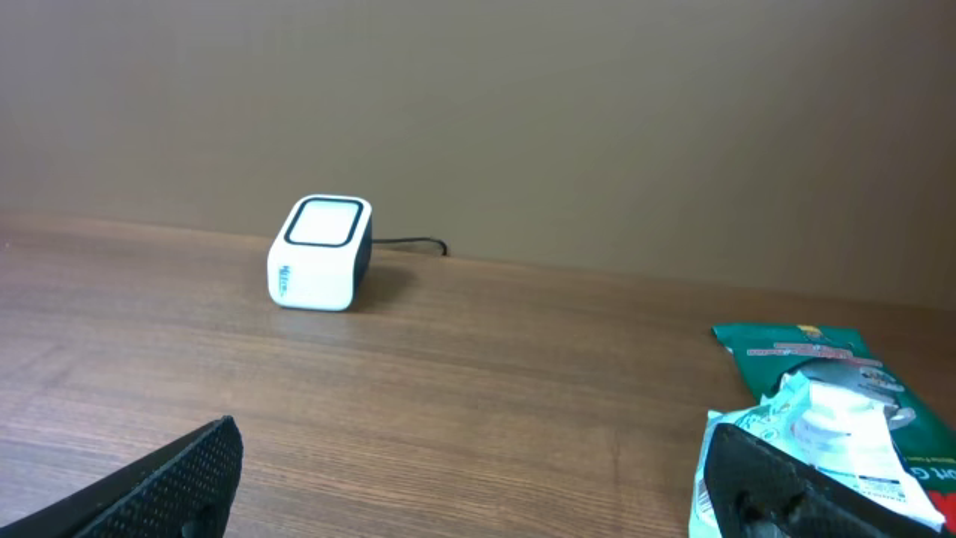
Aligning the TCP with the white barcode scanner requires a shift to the left.
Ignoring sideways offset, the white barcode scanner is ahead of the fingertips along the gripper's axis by 38.0 cm.
